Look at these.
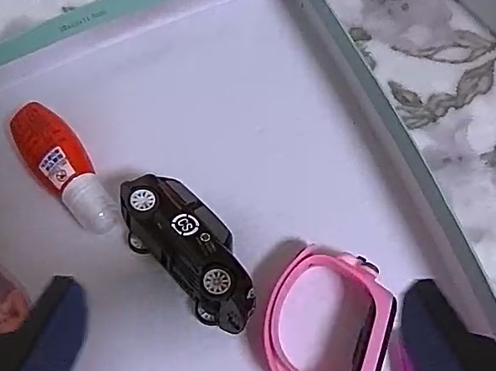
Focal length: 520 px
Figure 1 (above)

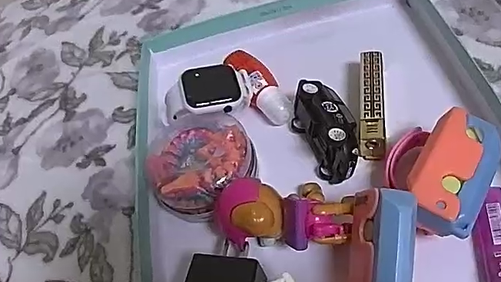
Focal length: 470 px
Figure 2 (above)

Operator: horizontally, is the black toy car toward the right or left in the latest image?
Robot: right
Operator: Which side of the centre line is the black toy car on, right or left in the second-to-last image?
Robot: left
